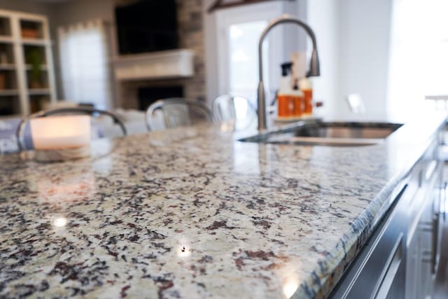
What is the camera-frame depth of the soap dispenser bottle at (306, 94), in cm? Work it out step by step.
Opposite edges: (305, 77), (307, 116)
Physical size across the line of sight ≈ 18.5 cm
Size in pixels = √((307 − 305)² + (116 − 77)²) = 39 px
Focal length ≈ 370 px
Depth = focal length × physical size ÷ size in pixels = 370 × 18.5 ÷ 39 = 175.5 cm
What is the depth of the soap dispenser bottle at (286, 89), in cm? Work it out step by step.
Opposite edges: (285, 62), (285, 118)
Physical size across the line of sight ≈ 25.3 cm
Size in pixels = 118 − 62 = 56 px
Depth = focal length × physical size ÷ size in pixels = 370 × 25.3 ÷ 56 = 167.2 cm
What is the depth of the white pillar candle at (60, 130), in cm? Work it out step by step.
Opposite edges: (31, 134), (90, 130)
Physical size across the line of sight ≈ 14.5 cm
Size in pixels = √((90 − 31)² + (134 − 130)²) = 59 px
Depth = focal length × physical size ÷ size in pixels = 370 × 14.5 ÷ 59 = 90.9 cm
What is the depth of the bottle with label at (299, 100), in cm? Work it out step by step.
Opposite edges: (296, 79), (298, 117)
Physical size across the line of sight ≈ 17.3 cm
Size in pixels = √((298 − 296)² + (117 − 79)²) = 38 px
Depth = focal length × physical size ÷ size in pixels = 370 × 17.3 ÷ 38 = 168.4 cm
